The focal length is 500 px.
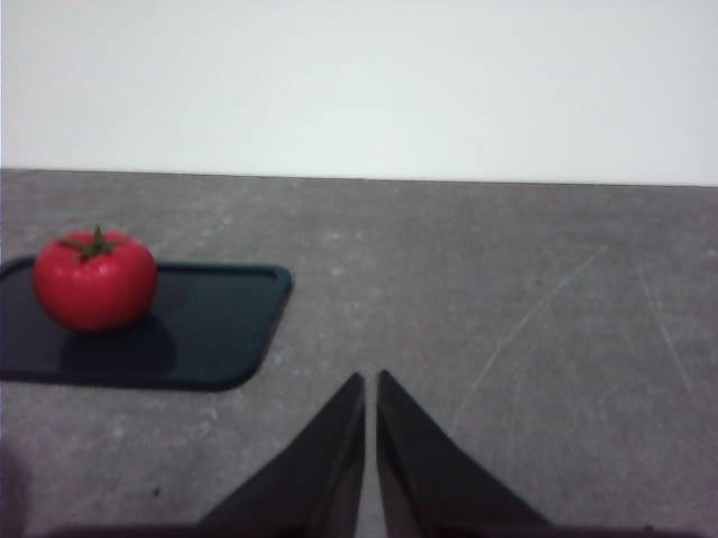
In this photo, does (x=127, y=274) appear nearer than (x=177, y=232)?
Yes

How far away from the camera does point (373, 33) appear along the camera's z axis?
63.5cm

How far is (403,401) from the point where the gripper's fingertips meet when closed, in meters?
0.02

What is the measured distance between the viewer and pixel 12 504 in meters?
0.26

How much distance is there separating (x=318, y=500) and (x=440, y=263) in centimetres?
42.8

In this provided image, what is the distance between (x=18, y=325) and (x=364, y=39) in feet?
1.61

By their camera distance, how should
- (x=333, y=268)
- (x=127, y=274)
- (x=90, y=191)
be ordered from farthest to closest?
1. (x=90, y=191)
2. (x=333, y=268)
3. (x=127, y=274)

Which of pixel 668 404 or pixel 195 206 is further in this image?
pixel 195 206

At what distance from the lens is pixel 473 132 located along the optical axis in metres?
0.68

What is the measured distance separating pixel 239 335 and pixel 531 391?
21.1cm

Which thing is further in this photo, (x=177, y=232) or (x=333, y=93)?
(x=333, y=93)

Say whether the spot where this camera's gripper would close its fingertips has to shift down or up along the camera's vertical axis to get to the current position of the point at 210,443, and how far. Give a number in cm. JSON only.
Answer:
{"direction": "down", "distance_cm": 7.2}

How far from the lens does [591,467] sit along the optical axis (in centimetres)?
28.3

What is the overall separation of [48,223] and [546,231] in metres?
0.55

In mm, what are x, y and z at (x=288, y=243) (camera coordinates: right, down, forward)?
(-83, -25, 528)

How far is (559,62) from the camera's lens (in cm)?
63.9

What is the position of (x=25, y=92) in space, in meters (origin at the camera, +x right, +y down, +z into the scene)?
(-0.465, -0.238, 0.687)

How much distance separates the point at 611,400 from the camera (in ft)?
1.08

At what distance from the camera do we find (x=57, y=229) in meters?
0.55

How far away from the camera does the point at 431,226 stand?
57.1 centimetres

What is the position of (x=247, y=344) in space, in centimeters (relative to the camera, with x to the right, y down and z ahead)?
(-8.7, 5.6, 36.7)

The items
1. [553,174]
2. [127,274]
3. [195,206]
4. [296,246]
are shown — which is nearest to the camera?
[127,274]

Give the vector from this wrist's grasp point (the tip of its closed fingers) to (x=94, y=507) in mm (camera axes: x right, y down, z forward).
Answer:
(-139, 92, 133)

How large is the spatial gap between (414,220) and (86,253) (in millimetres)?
343

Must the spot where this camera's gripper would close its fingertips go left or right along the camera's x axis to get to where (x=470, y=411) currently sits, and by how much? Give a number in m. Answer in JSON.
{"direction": "right", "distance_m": 0.064}

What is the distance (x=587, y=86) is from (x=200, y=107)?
508mm

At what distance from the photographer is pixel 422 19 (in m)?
0.62
